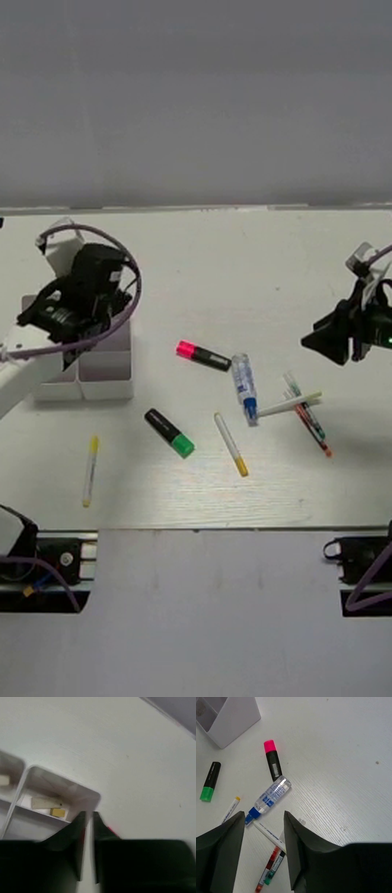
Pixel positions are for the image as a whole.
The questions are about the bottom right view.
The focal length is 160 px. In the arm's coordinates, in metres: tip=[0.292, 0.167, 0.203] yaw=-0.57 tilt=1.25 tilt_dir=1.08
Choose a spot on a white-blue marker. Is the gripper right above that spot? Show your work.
White-blue marker: pixel (268, 833)
Where the gripper would land: (288, 837)
Error right in the image ≈ -0.039 m
Error up in the image ≈ 0.007 m
Image right, in the arm's axes = (cos(yaw), sin(yaw)) = (cos(-0.57), sin(-0.57)) = (0.842, -0.540)
Image up, in the arm's axes = (-sin(yaw), cos(yaw)) = (0.540, 0.842)
Move = error right * image right + error up * image up = -0.039 * (0.842, -0.540) + 0.007 * (0.540, 0.842) = (-0.029, 0.027) m
New position = tip + move = (0.292, 0.167) + (-0.029, 0.027) = (0.263, 0.194) m
Distance to move = sqrt((-0.029)^2 + 0.027^2) = 0.040 m
Lined up (within 0.02 m)? 0.040 >= 0.02, so no
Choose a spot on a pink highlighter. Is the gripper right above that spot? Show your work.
Pink highlighter: pixel (272, 762)
Where the gripper would land: (288, 837)
Error right in the image ≈ -0.030 m
Error up in the image ≈ 0.167 m
Image right, in the arm's axes = (cos(yaw), sin(yaw)) = (cos(-0.57), sin(-0.57)) = (0.842, -0.540)
Image up, in the arm's axes = (-sin(yaw), cos(yaw)) = (0.540, 0.842)
Move = error right * image right + error up * image up = -0.030 * (0.842, -0.540) + 0.167 * (0.540, 0.842) = (0.065, 0.157) m
New position = tip + move = (0.292, 0.167) + (0.065, 0.157) = (0.357, 0.324) m
Distance to move = sqrt(0.065^2 + 0.157^2) = 0.170 m
Lined up (within 0.02 m)? 0.170 >= 0.02, so no
